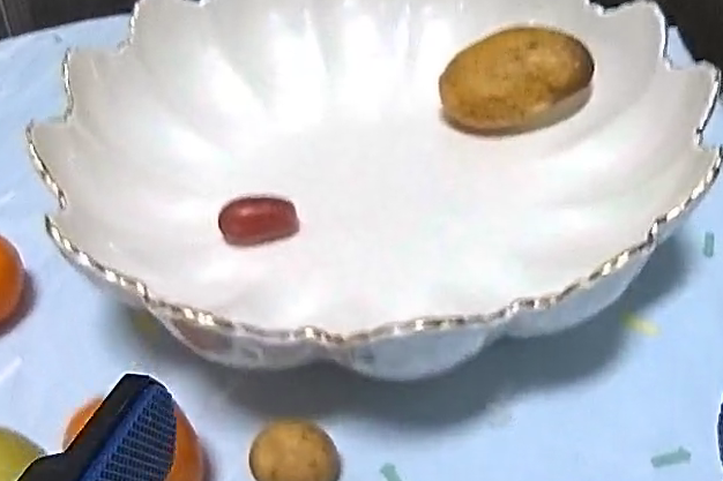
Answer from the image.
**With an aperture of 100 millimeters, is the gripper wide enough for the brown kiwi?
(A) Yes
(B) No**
A

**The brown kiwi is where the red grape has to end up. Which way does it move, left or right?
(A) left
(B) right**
B

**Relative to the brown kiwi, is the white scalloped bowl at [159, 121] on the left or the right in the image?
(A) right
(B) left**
B

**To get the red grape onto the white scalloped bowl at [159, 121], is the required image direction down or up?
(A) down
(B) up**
B

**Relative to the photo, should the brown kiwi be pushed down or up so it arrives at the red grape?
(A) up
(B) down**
B

